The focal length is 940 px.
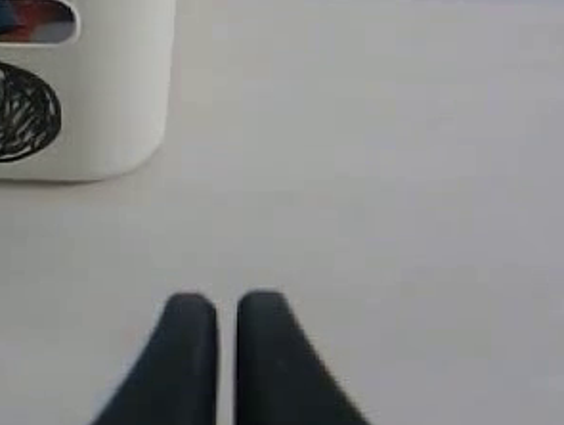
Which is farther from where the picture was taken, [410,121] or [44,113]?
[410,121]

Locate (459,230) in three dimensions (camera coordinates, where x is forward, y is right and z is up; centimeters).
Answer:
(49.3, 9.1, -0.9)

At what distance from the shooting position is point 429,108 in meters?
0.576

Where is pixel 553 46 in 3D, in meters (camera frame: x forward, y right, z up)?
(0.642, 0.184, 0.113)

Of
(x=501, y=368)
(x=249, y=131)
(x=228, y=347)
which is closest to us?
(x=228, y=347)

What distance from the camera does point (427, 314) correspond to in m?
0.447

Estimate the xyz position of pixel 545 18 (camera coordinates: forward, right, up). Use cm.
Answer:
(67.2, 18.8, 13.9)

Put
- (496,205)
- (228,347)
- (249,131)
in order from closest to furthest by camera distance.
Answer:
(228,347) < (496,205) < (249,131)

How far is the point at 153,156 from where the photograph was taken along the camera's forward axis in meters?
0.521

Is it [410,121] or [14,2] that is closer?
[14,2]

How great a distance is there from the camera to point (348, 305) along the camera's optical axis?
44.7cm

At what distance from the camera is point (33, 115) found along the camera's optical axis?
45.8cm

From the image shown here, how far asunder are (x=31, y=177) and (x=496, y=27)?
0.346 meters

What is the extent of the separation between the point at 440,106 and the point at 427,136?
35mm

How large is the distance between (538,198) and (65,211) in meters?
0.251

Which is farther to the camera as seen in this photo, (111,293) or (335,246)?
(335,246)

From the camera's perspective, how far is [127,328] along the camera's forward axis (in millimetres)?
427

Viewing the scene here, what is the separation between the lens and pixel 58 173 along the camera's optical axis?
487mm

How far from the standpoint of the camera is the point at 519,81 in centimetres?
60.6

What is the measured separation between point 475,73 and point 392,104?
2.75 inches

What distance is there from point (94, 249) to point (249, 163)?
106 mm

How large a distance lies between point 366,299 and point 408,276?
28mm

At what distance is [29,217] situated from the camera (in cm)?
47.7
